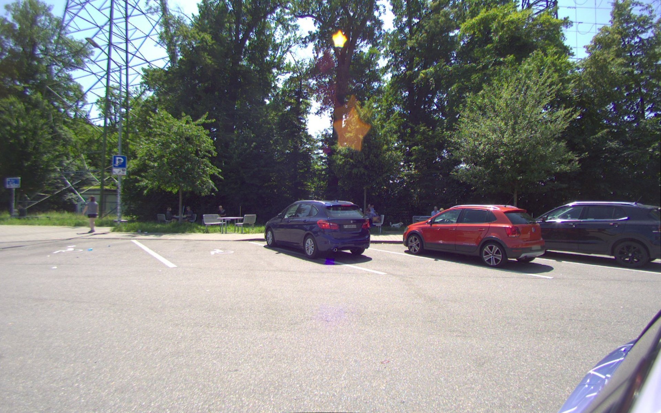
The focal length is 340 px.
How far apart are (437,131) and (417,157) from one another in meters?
2.24

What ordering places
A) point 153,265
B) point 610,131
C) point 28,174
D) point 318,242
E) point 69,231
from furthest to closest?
point 28,174, point 610,131, point 69,231, point 318,242, point 153,265

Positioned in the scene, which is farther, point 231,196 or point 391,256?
point 231,196

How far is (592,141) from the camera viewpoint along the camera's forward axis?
65.0 ft

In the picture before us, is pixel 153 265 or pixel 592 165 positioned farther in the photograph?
pixel 592 165

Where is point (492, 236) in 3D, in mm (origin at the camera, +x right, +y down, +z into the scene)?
(4045, 795, 8314)

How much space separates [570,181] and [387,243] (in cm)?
1397

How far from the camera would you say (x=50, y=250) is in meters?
10.5

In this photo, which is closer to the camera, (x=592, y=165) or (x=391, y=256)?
(x=391, y=256)

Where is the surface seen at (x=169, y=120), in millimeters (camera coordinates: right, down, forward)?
(-8023, -4013, 17491)

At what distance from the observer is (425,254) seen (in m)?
10.2

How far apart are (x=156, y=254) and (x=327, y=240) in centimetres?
493

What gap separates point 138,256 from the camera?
9.30m

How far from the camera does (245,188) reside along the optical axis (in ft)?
87.9

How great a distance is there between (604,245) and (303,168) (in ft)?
70.1

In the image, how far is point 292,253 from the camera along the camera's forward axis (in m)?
10.1

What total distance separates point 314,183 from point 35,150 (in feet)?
76.8

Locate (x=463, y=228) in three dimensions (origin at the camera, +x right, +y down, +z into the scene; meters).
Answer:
(3.62, 0.65, 9.02)

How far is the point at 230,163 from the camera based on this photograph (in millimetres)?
26806

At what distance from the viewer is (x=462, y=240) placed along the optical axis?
8998mm

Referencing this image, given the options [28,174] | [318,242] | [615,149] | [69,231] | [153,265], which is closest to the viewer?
[153,265]

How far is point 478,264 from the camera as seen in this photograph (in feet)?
27.7

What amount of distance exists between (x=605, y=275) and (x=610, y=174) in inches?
844
